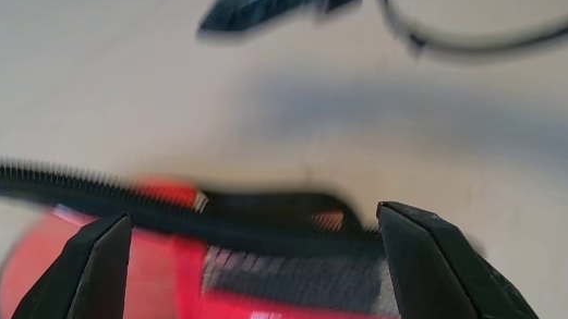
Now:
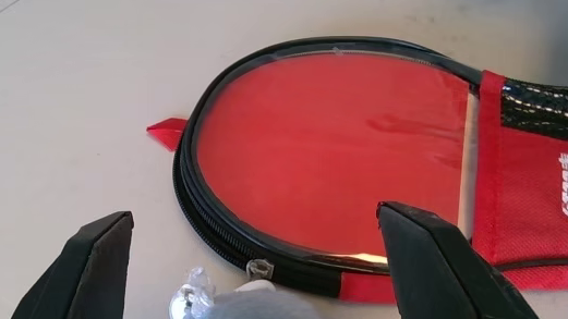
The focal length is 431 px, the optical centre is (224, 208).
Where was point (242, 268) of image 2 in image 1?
out of view
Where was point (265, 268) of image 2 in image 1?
out of view
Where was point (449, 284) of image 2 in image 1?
on the gripper
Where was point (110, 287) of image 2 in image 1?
on the gripper
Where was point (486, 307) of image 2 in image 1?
on the gripper
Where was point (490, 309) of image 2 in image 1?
on the gripper
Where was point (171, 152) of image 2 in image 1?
hidden
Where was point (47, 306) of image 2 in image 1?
on the gripper
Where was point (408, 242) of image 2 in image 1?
on the gripper
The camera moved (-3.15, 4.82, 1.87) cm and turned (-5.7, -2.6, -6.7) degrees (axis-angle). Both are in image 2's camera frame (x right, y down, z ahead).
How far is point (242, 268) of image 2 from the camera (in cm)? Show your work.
In image 1: out of view, so can't triangulate
Depth by eye ≈ 21.6 cm
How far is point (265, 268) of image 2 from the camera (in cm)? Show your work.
In image 1: out of view, so can't triangulate
Depth by eye ≈ 20.8 cm
